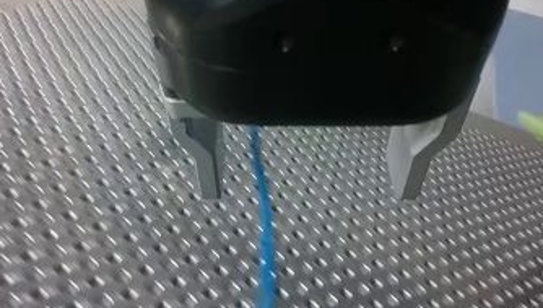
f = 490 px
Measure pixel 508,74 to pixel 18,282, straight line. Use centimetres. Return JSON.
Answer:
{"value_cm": 85.4}
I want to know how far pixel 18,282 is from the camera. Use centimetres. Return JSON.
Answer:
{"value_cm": 25.8}
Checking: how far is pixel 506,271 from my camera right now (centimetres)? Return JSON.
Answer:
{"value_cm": 39.1}
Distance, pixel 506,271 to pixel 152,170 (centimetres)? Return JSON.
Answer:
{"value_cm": 28.6}
